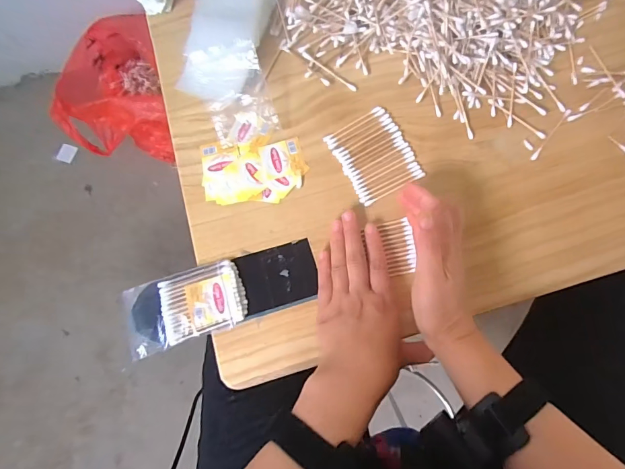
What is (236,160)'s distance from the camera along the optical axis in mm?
413

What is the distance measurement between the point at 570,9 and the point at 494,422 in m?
0.411

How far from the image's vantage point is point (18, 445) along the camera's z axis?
0.958 metres

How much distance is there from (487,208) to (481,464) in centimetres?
22.2

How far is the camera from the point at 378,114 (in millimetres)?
406

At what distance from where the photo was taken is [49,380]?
92.5cm

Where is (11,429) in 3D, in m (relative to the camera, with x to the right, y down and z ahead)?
(-0.658, 0.426, 0.948)

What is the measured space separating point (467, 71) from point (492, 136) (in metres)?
0.078

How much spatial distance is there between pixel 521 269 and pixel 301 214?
22.5cm

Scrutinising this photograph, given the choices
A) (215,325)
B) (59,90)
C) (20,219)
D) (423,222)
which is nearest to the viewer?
(423,222)

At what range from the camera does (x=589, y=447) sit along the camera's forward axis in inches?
9.94

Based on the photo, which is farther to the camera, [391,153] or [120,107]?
[120,107]

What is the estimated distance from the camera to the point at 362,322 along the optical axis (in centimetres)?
33.6

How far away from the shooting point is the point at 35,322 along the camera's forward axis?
0.981 m

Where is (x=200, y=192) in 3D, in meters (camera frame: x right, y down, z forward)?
(-0.113, -0.045, 0.410)

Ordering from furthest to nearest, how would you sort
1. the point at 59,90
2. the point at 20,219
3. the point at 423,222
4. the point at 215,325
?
1. the point at 20,219
2. the point at 59,90
3. the point at 215,325
4. the point at 423,222

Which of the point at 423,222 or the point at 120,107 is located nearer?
the point at 423,222

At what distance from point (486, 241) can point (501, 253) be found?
0.063 ft

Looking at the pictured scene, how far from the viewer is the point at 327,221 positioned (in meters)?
0.395

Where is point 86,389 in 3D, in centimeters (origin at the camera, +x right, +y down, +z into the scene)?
(-48.7, 33.3, 91.8)

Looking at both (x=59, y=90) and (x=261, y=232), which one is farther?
(x=59, y=90)

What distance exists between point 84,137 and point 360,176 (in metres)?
0.762

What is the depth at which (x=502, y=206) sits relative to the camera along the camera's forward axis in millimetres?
381
